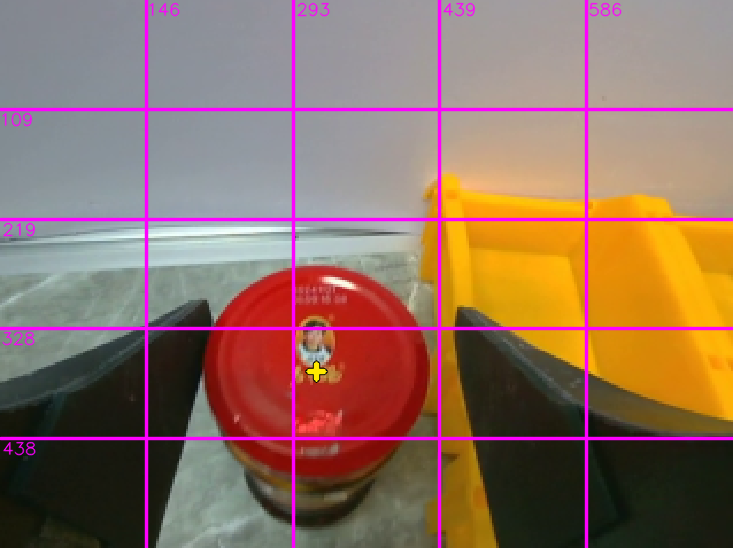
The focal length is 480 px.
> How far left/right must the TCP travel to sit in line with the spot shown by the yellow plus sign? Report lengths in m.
Left 0.002 m
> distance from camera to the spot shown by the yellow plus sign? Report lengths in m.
0.123 m
